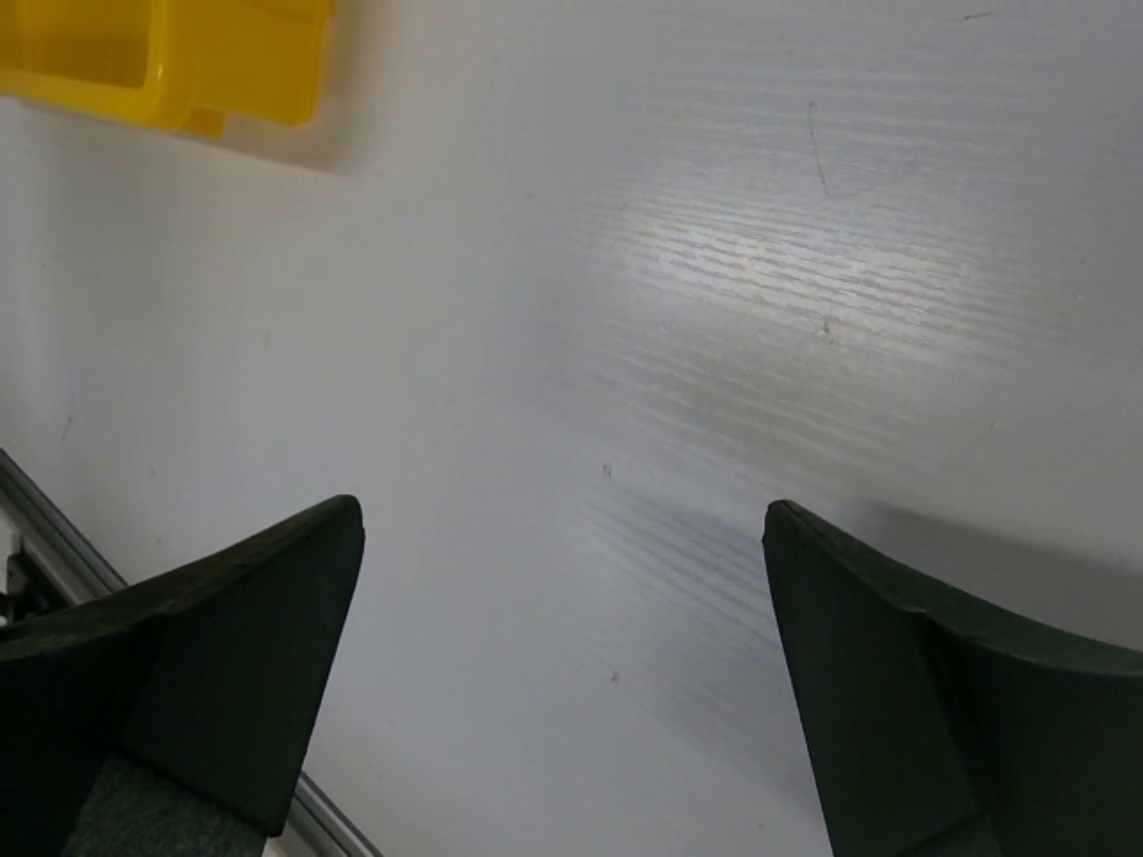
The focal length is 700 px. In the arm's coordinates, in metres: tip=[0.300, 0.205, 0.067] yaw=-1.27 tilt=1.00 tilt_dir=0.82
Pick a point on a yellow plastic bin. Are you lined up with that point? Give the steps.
Yellow plastic bin: at (156, 63)
Where the gripper would land if lowered straight down: (678, 487)
Error right in the image ≈ -0.151 m
Error up in the image ≈ 0.130 m
Image right, in the arm's axes = (cos(yaw), sin(yaw)) = (cos(-1.27), sin(-1.27)) = (0.296, -0.955)
Image up, in the arm's axes = (-sin(yaw), cos(yaw)) = (0.955, 0.296)
Move = error right × image right + error up × image up = -0.151 × (0.296, -0.955) + 0.130 × (0.955, 0.296) = (0.079, 0.183) m
Target = tip + move = (0.300, 0.205) + (0.079, 0.183) = (0.379, 0.388) m
Length of the move = √(0.079² + 0.183²) = 0.199 m
Lined up (within 0.02 m)? 0.199 ≥ 0.02, so no
